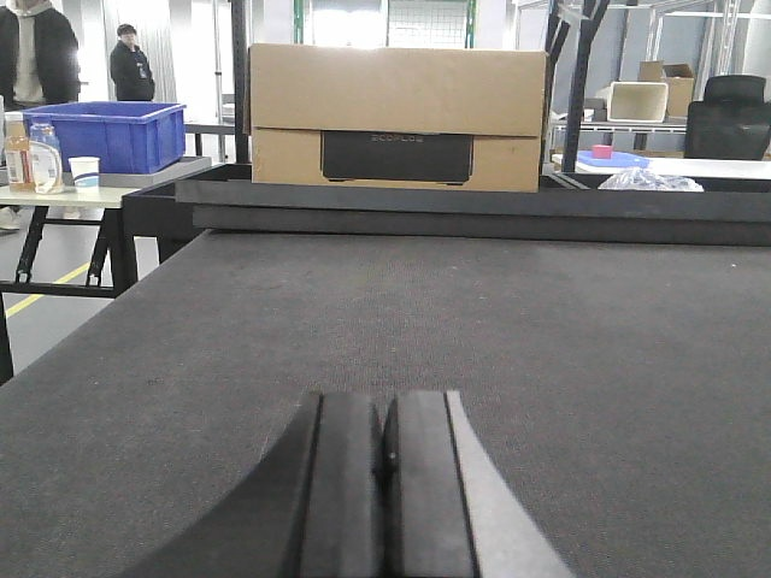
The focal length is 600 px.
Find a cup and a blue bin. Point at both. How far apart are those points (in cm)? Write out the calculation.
Cup: pixel (84, 172), depth ≈ 142.2 cm
Blue bin: pixel (103, 134), depth ≈ 146.4 cm
Difference in the image plane ≈ 10.3 cm
Depth difference = 146.4 − 142.2 = 4.2 cm
Straight-line distance = √(difference in the image plane² + depth difference²) = √(10.3² + 4.2²) = 11.1 cm
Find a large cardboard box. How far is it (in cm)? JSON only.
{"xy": [398, 114], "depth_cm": 91.8}
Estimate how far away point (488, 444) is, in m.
0.413
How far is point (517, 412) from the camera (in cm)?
45.2
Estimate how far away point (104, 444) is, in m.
0.408
